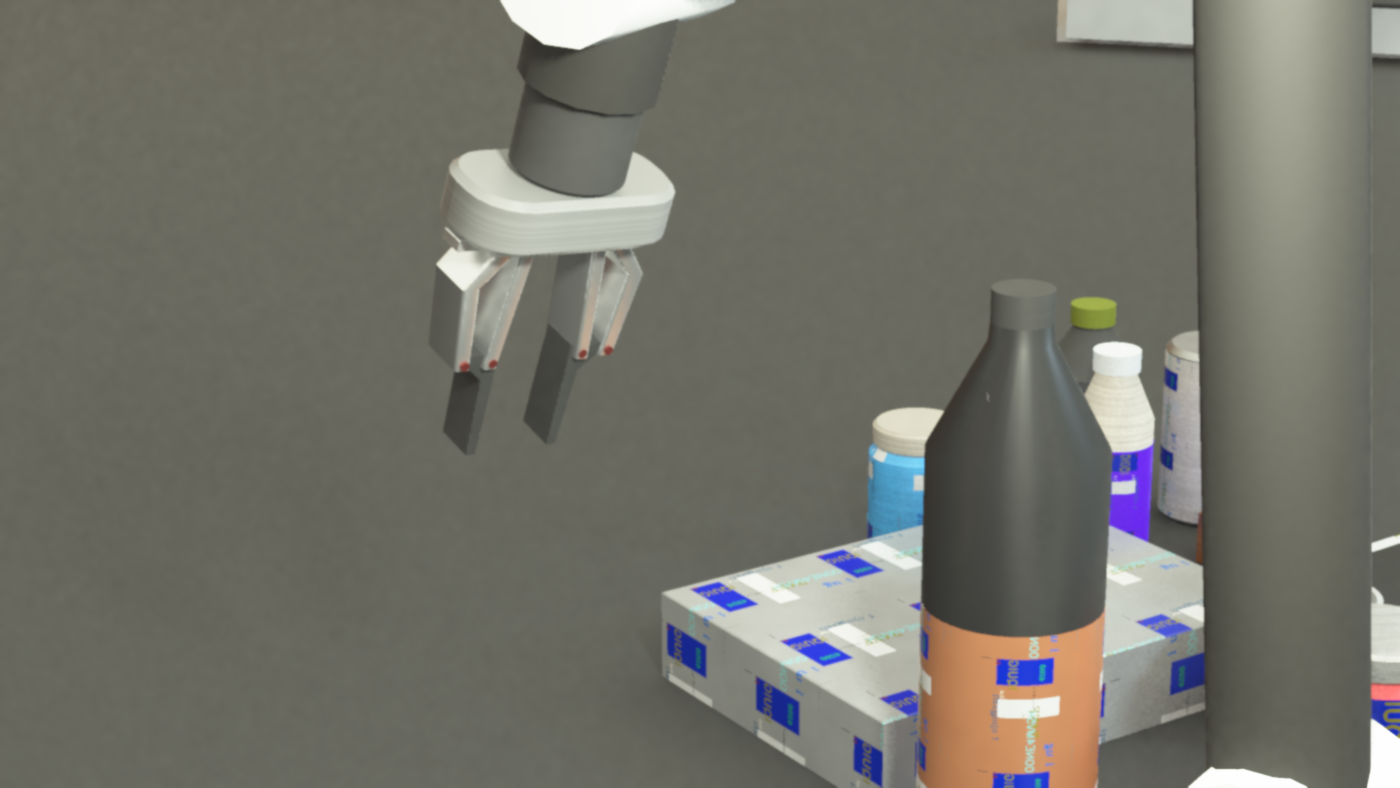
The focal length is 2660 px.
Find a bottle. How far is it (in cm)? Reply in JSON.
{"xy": [1014, 564], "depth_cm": 122.4}
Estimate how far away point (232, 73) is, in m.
3.251
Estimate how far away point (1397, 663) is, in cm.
123.3
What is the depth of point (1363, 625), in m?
1.030
